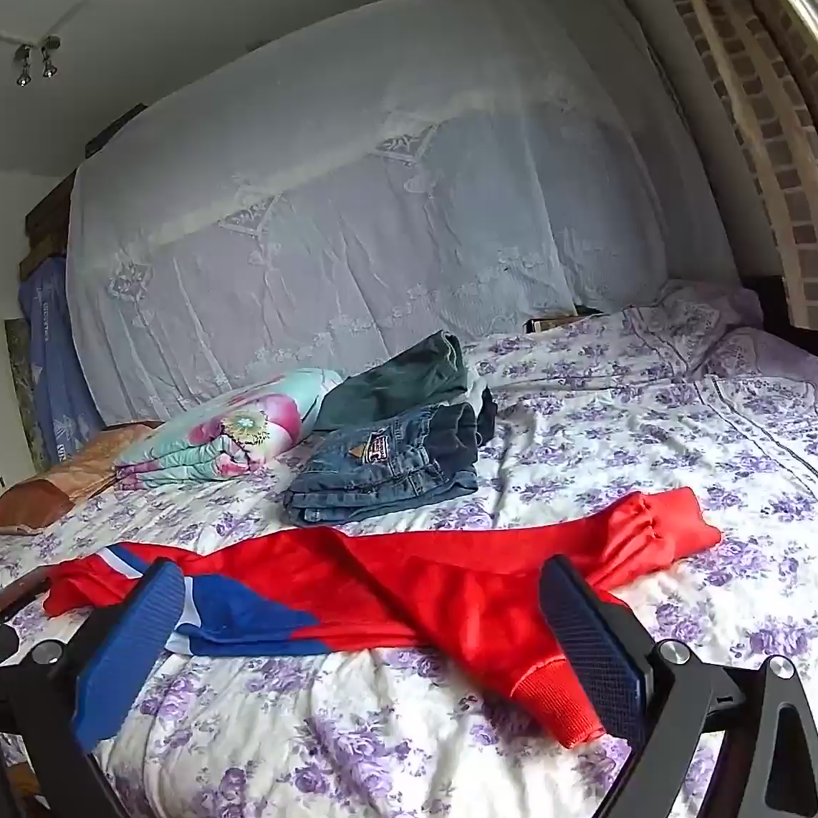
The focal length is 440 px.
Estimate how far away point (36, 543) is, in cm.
64.7
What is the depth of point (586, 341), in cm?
79.7
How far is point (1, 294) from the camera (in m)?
1.44
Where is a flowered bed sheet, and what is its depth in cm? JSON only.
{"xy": [358, 763], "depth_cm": 17.7}
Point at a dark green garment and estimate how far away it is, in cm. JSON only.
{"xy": [430, 372], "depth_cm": 64.5}
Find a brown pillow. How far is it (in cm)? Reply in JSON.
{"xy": [31, 505], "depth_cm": 79.9}
